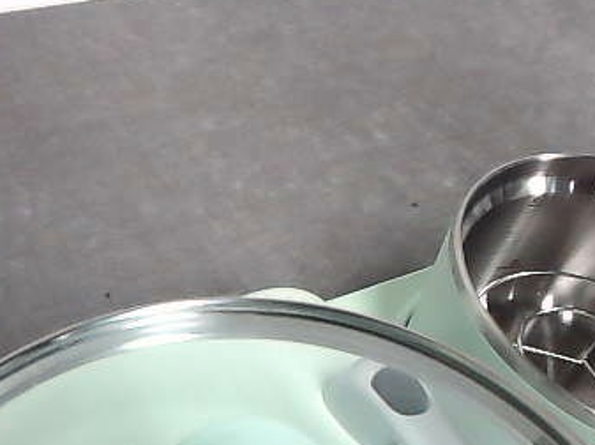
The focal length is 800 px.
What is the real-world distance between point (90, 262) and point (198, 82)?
0.197 metres

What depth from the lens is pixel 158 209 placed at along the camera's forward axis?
506 millimetres

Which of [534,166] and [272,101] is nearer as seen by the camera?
[534,166]

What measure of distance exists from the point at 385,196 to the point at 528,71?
0.227m

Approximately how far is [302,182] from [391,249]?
0.078 meters

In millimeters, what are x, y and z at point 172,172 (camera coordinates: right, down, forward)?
(-83, -33, 533)

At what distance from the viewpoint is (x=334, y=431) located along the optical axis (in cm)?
19.3

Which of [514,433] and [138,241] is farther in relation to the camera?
[138,241]

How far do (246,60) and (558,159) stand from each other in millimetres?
320

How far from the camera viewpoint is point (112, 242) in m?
0.479

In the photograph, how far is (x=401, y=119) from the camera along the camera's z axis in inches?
24.57

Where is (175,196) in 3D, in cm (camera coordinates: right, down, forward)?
(-7.9, -1.7, 51.7)

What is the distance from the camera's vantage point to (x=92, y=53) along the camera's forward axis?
0.605 meters

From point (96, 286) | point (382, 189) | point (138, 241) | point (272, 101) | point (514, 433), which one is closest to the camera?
point (514, 433)

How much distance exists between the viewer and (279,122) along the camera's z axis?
59.2 cm

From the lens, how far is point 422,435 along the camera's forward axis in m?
0.194

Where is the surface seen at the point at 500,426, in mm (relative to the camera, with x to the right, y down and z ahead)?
(47, 48, 187)

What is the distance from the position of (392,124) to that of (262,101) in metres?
0.099

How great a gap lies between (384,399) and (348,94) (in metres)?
0.460

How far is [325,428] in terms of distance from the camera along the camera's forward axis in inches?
7.56

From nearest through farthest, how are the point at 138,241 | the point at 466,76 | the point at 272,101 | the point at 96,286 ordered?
1. the point at 96,286
2. the point at 138,241
3. the point at 272,101
4. the point at 466,76

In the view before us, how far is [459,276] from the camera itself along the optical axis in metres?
0.319

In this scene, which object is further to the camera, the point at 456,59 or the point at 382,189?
the point at 456,59
